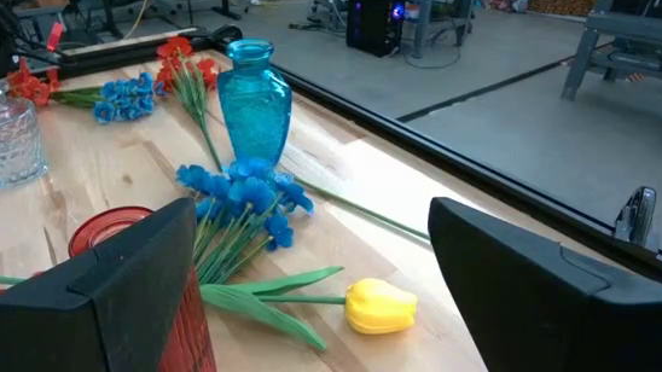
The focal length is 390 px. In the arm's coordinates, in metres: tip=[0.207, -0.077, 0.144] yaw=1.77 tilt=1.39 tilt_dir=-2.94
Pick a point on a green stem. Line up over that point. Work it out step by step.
Green stem: at (315, 189)
Where the gripper would land: below the image
Error right in the image ≈ 0.015 m
Error up in the image ≈ 0.230 m
Image right, in the arm's axes = (cos(yaw), sin(yaw)) = (cos(1.77), sin(1.77)) = (-0.198, 0.980)
Image up, in the arm's axes = (-sin(yaw), cos(yaw)) = (-0.980, -0.198)
Move = error right · image right + error up · image up = 0.015 · (-0.198, 0.980) + 0.230 · (-0.980, -0.198) = (-0.228, -0.031) m
Target = tip + move = (0.207, -0.077) + (-0.228, -0.031) = (-0.021, -0.108) m
Distance to move = √((-0.228)² + (-0.031)²) = 0.230 m
Lined up to begin with (within 0.02 m)? 0.230 ≥ 0.02, so no
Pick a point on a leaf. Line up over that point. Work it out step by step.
Leaf: at (224, 297)
Where the gripper would land: below the image
Error right in the image ≈ -0.054 m
Error up in the image ≈ 0.086 m
Image right, in the arm's axes = (cos(yaw), sin(yaw)) = (cos(1.77), sin(1.77)) = (-0.198, 0.980)
Image up, in the arm's axes = (-sin(yaw), cos(yaw)) = (-0.980, -0.198)
Move = error right · image right + error up · image up = -0.054 · (-0.198, 0.980) + 0.086 · (-0.980, -0.198) = (-0.074, -0.070) m
Target = tip + move = (0.207, -0.077) + (-0.074, -0.070) = (0.133, -0.147) m
Distance to move = √((-0.074)² + (-0.070)²) = 0.102 m
Lined up to begin with (within 0.02 m)? 0.102 ≥ 0.02, so no
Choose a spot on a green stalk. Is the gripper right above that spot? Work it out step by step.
Green stalk: at (269, 298)
Where the gripper would land: below the image
Error right in the image ≈ -0.024 m
Error up in the image ≈ 0.089 m
Image right, in the arm's axes = (cos(yaw), sin(yaw)) = (cos(1.77), sin(1.77)) = (-0.198, 0.980)
Image up, in the arm's axes = (-sin(yaw), cos(yaw)) = (-0.980, -0.198)
Move = error right · image right + error up · image up = -0.024 · (-0.198, 0.980) + 0.089 · (-0.980, -0.198) = (-0.082, -0.041) m
Target = tip + move = (0.207, -0.077) + (-0.082, -0.041) = (0.125, -0.118) m
Distance to move = √((-0.082)² + (-0.041)²) = 0.092 m
Lined up (within 0.02 m)? 0.092 ≥ 0.02, so no
